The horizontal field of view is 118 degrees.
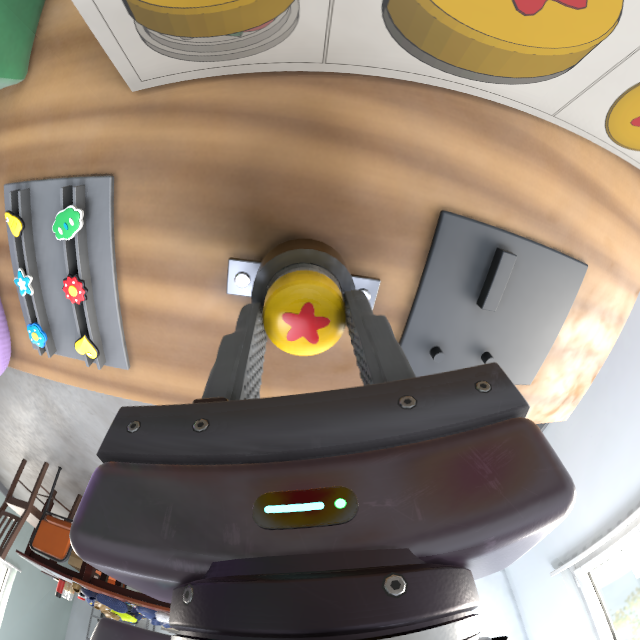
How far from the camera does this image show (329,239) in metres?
0.18

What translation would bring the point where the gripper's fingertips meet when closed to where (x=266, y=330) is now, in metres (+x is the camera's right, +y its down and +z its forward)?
(-0.019, 0.009, -0.009)

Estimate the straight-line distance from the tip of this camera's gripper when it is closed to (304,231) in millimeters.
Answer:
51

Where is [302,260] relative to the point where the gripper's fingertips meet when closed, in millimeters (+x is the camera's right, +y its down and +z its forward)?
(-1, -28, 1)

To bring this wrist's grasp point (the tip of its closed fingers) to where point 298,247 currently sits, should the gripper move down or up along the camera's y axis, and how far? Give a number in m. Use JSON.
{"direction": "up", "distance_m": 0.035}

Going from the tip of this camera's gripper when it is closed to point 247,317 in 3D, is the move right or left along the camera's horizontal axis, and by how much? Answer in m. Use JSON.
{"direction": "left", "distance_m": 0.026}

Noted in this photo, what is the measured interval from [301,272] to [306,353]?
42mm

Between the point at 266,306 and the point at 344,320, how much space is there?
0.128ft

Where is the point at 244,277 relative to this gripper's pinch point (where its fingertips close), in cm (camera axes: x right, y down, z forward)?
(-3.7, -2.2, 2.0)

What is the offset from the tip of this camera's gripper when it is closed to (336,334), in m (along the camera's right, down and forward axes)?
(0.016, 0.011, -0.006)

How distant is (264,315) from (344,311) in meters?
0.04

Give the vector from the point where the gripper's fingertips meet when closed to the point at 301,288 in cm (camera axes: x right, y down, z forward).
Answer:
(0.0, -1.1, -1.9)

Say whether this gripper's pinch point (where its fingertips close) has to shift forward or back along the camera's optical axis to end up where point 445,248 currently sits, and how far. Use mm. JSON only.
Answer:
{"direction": "forward", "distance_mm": 20}

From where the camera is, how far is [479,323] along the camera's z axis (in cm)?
21.4

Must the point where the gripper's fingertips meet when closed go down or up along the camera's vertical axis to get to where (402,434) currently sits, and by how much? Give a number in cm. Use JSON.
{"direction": "down", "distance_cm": 2.8}

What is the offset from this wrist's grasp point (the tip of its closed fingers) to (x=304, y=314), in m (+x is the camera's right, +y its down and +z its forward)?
(0.001, 0.001, -0.015)

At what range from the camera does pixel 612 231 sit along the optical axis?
18.4 cm

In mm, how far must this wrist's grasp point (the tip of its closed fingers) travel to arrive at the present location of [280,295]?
22

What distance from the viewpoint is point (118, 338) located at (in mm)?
200

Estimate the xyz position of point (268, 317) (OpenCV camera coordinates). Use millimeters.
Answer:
(-25, -1, 150)
